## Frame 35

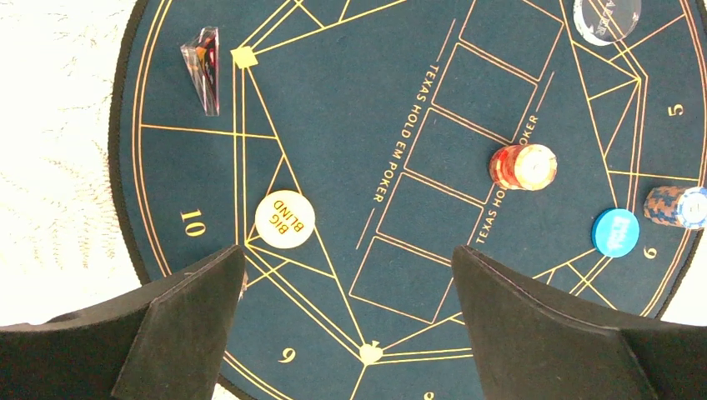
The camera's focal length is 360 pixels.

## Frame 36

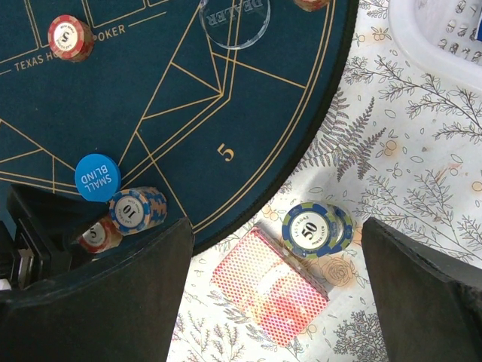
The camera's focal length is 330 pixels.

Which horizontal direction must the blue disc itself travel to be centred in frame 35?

left

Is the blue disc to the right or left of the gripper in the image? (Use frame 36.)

left

